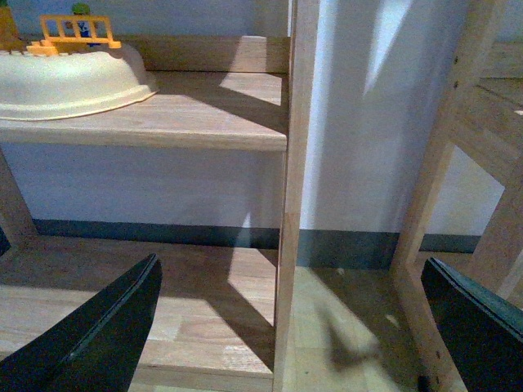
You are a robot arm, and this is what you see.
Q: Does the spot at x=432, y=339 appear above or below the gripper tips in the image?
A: Below.
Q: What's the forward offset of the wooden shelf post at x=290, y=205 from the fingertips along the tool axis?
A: 0.211 m.
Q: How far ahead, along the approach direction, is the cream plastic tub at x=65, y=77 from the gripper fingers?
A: 0.264 m.
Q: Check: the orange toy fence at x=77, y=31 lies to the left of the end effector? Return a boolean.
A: True
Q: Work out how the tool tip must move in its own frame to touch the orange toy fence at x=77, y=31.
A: Left: 0.225 m, then up: 0.052 m, then forward: 0.351 m.
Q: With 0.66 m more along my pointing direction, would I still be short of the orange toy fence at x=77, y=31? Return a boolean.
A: False
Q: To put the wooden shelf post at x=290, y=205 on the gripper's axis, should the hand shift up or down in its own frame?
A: Down.
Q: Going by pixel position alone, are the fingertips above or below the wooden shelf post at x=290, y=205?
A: Below.
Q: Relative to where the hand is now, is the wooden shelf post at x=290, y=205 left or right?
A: Right.
